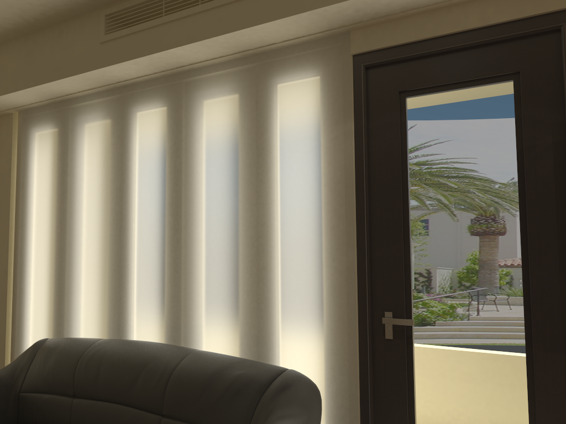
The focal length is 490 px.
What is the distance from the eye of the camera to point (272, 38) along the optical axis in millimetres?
2661

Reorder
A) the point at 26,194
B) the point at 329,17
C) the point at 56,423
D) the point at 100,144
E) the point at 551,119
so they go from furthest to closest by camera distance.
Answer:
the point at 26,194, the point at 100,144, the point at 56,423, the point at 329,17, the point at 551,119

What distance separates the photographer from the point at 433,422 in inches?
90.8

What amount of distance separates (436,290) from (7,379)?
268cm

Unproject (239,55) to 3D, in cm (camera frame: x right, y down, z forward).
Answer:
(-26, -92, 287)

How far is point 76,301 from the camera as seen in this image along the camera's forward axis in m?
3.48

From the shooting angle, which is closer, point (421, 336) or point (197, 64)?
point (421, 336)

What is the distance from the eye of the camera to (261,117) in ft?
9.18

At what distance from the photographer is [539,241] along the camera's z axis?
210 cm

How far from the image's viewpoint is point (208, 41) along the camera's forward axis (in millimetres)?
2697

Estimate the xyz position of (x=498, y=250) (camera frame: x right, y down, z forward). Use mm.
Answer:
(974, 173, 2211)

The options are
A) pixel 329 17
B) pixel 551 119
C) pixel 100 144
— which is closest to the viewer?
pixel 551 119

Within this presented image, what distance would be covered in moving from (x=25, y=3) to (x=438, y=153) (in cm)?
266

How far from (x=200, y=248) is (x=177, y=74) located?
1130 mm

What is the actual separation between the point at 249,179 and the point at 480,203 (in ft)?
4.09

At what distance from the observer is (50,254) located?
3.65 m

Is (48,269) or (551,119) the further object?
(48,269)

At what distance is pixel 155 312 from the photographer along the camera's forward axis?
3105mm

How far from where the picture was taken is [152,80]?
3.24 metres

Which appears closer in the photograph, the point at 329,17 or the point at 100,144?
the point at 329,17

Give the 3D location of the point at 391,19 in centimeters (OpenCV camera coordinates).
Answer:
(54, -96, 244)

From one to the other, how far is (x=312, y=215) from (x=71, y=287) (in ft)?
6.49

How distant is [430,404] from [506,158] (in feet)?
3.93
